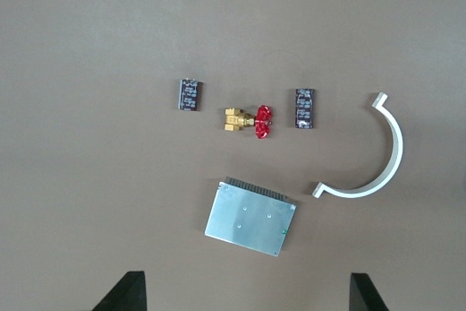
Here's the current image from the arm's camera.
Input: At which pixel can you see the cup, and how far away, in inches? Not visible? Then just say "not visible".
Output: not visible
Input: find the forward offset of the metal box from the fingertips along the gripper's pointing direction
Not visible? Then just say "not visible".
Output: Roughly 15.9 in
